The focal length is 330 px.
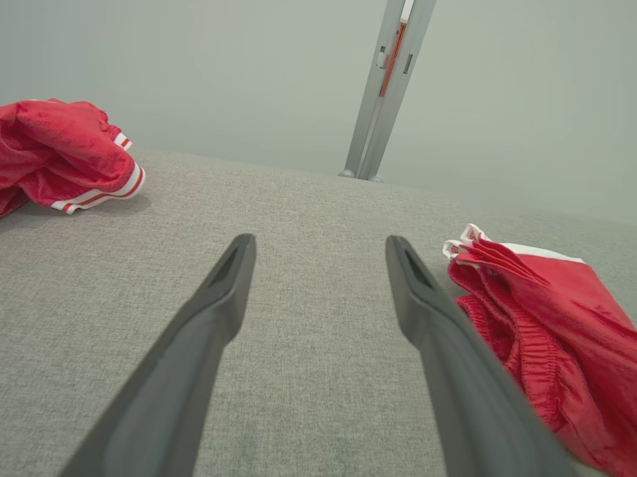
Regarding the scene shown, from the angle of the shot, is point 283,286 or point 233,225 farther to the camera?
point 233,225

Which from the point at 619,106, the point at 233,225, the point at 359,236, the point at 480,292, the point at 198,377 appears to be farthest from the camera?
the point at 619,106

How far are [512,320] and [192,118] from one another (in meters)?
0.660

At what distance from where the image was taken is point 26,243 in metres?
0.230

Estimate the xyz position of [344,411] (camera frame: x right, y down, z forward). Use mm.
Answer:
(14, 97, 183)

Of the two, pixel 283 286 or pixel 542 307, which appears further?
pixel 283 286

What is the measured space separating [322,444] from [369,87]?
63.5 centimetres

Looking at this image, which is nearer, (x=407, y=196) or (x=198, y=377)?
(x=198, y=377)

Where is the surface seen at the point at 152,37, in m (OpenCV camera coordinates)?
(-0.300, -0.365, 0.558)

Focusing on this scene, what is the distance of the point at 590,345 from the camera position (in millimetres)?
173

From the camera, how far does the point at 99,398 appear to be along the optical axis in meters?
0.163

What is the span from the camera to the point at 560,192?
81.6 centimetres

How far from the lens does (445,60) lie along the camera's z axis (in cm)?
61.1

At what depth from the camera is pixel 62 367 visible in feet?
0.558

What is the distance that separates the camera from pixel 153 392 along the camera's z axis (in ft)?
0.191

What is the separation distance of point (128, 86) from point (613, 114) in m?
1.025

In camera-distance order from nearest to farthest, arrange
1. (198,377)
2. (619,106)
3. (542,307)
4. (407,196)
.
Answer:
(198,377) → (542,307) → (407,196) → (619,106)

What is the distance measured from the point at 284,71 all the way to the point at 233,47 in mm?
103

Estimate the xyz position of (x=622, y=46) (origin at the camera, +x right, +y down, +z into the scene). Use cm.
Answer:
(60.1, -37.9, 61.2)

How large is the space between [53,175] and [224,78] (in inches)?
17.56

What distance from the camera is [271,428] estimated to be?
0.557 ft

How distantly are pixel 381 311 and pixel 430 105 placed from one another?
56.5 cm

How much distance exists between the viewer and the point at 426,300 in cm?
8.0
